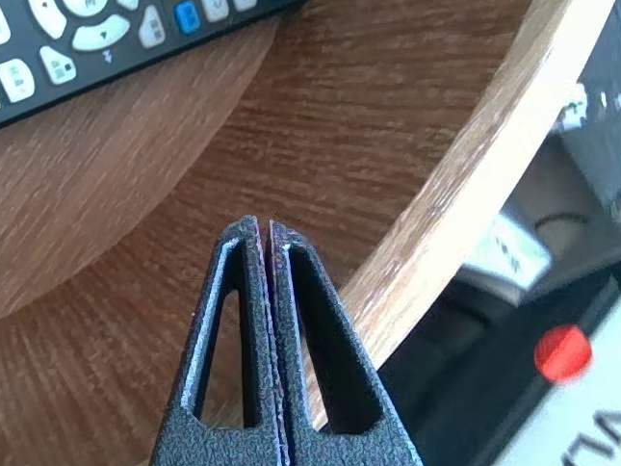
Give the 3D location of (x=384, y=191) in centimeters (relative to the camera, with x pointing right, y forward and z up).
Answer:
(1.7, 15.7, 1.0)

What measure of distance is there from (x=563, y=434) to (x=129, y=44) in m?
0.183

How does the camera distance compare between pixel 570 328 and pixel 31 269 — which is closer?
pixel 31 269

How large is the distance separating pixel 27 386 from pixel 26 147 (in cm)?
7.1

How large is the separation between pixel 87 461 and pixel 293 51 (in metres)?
0.139

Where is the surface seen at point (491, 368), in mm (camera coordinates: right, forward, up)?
(68, 250, -52)

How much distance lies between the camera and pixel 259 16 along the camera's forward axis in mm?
197

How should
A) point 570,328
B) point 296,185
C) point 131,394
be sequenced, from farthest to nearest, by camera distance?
point 570,328 → point 296,185 → point 131,394

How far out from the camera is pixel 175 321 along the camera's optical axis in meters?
0.157

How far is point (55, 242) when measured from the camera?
18.7 centimetres

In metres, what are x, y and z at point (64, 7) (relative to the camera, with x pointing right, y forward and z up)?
(-0.066, 0.160, 0.060)

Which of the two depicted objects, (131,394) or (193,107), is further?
(193,107)

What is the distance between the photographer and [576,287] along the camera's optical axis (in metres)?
0.258

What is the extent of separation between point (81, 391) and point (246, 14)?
121 millimetres

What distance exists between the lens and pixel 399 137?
163 millimetres

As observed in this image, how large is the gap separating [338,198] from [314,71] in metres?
0.050

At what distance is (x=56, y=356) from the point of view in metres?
0.160

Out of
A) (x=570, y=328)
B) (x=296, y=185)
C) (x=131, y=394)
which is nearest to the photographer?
(x=131, y=394)

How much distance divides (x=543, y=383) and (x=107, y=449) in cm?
16.2

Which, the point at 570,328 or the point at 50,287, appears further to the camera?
the point at 570,328

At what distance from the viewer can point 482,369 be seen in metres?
0.252

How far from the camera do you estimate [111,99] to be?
186 mm

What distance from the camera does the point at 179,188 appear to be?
0.201m
